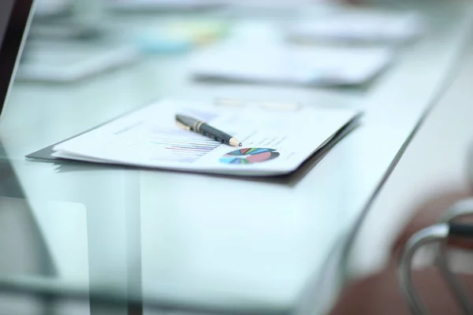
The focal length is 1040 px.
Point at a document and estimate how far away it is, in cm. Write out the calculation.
Location: (204, 152)
Endpoints: (55, 147), (358, 114)
Apparent size = √((358 - 55)² + (147 - 114)²) = 305 px
Real size ≈ 34.9 cm
Depth = focal length × real size / apparent size = 1040 × 34.9 / 305 = 119.0 cm
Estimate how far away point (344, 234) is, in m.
0.958
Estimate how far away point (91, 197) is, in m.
1.059
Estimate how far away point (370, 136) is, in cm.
125.4
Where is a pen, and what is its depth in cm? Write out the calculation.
Location: (206, 130)
Endpoints: (176, 117), (240, 144)
Apparent size = √((240 - 176)² + (144 - 117)²) = 69 px
Real size ≈ 8.2 cm
Depth = focal length × real size / apparent size = 1040 × 8.2 / 69 = 123.6 cm
